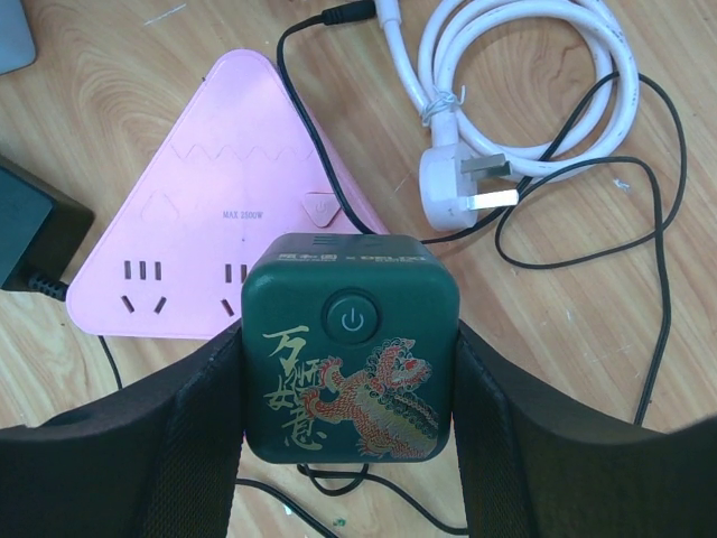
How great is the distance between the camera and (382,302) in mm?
121

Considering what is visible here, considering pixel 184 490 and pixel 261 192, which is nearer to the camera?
pixel 184 490

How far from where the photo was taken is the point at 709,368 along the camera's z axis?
218mm

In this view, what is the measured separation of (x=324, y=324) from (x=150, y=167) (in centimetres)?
11.4

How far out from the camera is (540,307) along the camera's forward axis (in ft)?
0.73

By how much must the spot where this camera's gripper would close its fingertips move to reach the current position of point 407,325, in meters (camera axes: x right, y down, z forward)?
(0.014, -0.004, -0.028)

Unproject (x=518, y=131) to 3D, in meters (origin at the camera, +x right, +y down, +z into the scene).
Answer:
(0.076, -0.065, 0.226)

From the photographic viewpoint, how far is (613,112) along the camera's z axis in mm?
222

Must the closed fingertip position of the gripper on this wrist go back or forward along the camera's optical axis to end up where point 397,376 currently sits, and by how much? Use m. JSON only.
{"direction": "back", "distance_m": 0.026}

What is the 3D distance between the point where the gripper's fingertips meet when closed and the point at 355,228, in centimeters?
5.4

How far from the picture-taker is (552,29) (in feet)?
0.75

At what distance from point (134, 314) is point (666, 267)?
236 mm

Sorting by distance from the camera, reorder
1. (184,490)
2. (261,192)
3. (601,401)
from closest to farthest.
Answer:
(184,490) < (261,192) < (601,401)

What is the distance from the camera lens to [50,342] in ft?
0.77

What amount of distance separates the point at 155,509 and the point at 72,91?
0.23 m

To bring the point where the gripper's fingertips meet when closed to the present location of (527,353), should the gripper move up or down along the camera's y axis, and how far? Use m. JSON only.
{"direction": "down", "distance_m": 0.021}

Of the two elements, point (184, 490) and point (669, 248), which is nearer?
point (184, 490)

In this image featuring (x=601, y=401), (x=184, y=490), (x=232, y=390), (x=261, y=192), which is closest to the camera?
(x=184, y=490)

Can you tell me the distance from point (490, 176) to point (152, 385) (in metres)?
0.16

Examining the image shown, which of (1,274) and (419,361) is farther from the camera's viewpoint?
(1,274)

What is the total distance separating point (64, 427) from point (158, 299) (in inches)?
5.30

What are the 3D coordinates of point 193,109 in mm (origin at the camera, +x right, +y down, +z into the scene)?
(-64, -61, 186)

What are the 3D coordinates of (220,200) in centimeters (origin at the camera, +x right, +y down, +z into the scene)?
(-5.4, -2.7, 19.0)

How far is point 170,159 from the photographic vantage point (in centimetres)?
18.9

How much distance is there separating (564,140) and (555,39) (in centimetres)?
5.1

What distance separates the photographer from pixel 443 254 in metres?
0.23

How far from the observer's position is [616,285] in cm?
22.2
